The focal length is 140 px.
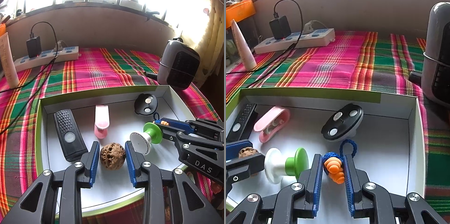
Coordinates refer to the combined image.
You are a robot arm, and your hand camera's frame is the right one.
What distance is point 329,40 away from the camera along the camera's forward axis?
12.90 inches

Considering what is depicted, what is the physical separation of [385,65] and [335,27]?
30.4 cm

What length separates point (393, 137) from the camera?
0.456 feet

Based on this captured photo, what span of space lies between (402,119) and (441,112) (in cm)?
6.3

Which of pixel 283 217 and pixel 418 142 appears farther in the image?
pixel 418 142

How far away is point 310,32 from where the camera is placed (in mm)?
342

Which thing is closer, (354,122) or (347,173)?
(347,173)

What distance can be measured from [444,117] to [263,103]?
251mm

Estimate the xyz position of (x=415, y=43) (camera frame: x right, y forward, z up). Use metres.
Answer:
(0.198, 0.300, 0.176)

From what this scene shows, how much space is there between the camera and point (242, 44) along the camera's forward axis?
0.26m

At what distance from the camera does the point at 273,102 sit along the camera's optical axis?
0.19m

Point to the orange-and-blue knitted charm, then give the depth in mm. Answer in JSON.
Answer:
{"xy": [335, 169], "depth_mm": 106}

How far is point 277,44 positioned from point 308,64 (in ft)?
0.57

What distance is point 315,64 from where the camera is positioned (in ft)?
0.84

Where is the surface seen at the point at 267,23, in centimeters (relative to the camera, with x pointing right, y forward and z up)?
(-27.7, 45.1, 36.6)

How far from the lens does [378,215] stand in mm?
53

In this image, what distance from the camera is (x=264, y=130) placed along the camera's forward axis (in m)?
0.15

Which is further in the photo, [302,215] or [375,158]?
[375,158]
